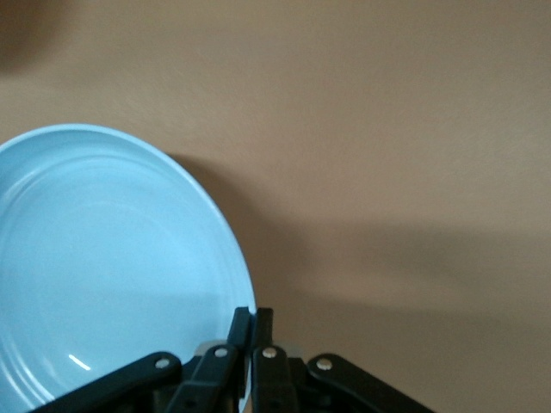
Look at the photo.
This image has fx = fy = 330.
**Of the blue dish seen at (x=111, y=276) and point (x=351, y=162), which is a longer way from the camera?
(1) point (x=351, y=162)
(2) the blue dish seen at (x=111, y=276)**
1

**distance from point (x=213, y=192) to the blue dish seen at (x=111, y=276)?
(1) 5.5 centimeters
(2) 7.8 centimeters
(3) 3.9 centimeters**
2

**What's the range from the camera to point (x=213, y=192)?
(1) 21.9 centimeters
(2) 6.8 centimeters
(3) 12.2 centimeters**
1

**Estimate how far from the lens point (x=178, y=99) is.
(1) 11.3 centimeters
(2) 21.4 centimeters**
2

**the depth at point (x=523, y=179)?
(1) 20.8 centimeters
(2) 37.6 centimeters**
1

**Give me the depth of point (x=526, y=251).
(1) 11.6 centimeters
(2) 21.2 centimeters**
2

